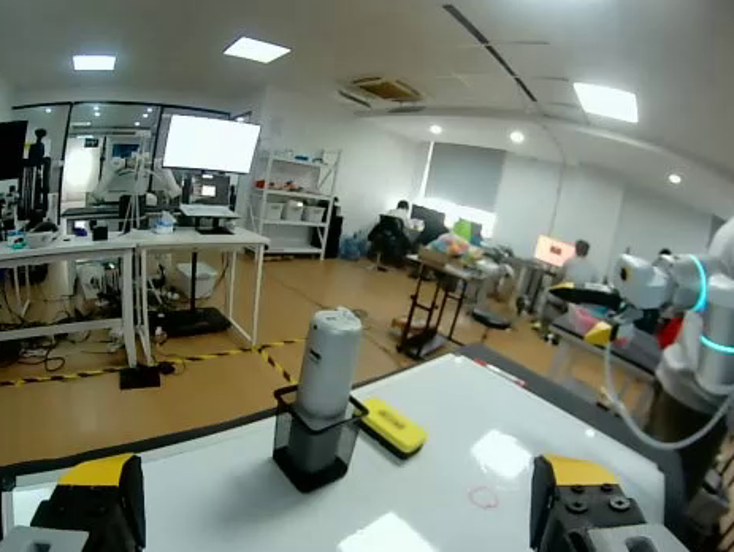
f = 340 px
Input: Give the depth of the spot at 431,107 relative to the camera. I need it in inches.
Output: approx. 168.1 in
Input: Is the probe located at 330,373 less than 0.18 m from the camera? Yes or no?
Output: no
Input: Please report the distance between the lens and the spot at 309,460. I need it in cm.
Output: approx. 31.0 cm
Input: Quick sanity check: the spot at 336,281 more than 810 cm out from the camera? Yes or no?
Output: no
